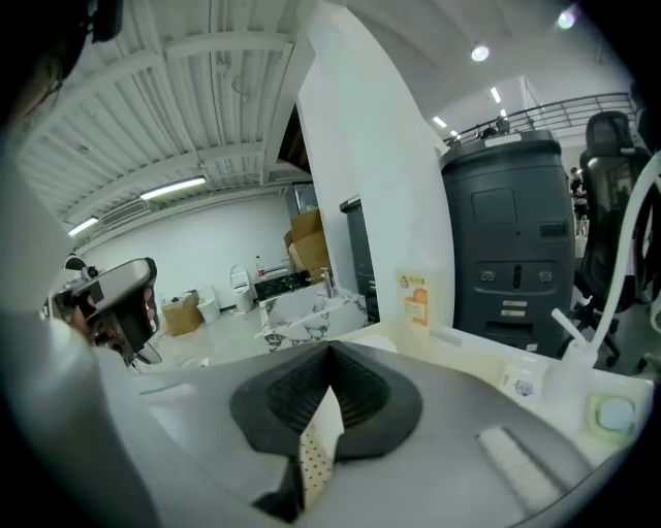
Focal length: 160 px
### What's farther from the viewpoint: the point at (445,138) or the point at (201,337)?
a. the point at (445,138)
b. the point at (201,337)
a. the point at (445,138)

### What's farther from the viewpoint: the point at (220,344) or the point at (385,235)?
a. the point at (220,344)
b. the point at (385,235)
a. the point at (220,344)

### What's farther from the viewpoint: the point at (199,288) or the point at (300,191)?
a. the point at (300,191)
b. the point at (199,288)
b. the point at (199,288)

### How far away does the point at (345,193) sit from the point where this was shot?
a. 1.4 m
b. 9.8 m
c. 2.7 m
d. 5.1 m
a. 1.4 m

